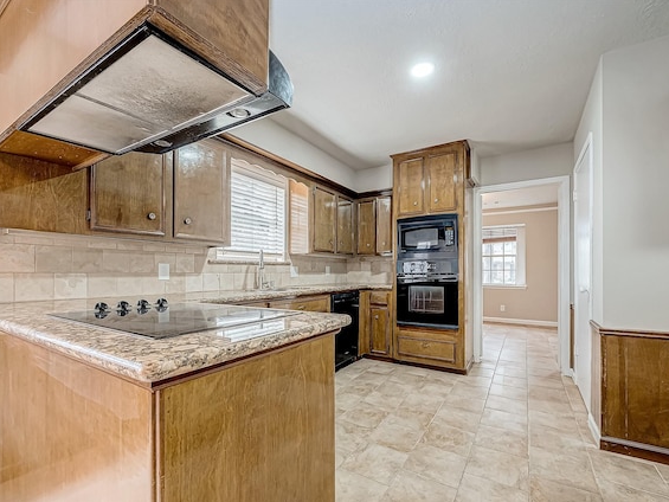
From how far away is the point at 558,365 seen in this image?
3.96m

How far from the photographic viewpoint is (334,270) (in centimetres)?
470

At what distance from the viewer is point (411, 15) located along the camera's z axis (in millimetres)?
1919

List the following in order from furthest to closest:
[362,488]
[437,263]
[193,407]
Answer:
[437,263]
[362,488]
[193,407]

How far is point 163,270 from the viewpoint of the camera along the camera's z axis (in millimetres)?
2459

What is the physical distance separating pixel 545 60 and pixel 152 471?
3055mm

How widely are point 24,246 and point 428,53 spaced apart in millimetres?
2687

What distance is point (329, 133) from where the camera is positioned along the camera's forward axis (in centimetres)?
364

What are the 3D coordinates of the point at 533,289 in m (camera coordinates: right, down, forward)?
(4.03, 0.78, 6.72)

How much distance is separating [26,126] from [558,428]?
3.42 m

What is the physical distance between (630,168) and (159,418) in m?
2.80

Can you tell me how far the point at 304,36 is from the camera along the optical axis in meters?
2.10

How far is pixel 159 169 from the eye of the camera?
219 centimetres

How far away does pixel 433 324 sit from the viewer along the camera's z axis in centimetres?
377

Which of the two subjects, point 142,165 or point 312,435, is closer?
point 312,435

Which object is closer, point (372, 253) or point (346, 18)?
point (346, 18)

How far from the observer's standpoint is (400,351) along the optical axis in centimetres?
397

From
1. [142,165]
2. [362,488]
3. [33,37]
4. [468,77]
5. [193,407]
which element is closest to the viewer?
[193,407]

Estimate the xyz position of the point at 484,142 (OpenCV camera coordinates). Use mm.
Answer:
(1731, -1244, 3818)

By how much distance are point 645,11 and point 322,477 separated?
289 centimetres

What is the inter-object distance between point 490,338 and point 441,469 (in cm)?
419

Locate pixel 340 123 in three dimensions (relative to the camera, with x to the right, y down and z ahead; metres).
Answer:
(0.06, -1.29, 3.39)

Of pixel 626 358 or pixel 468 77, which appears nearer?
pixel 626 358
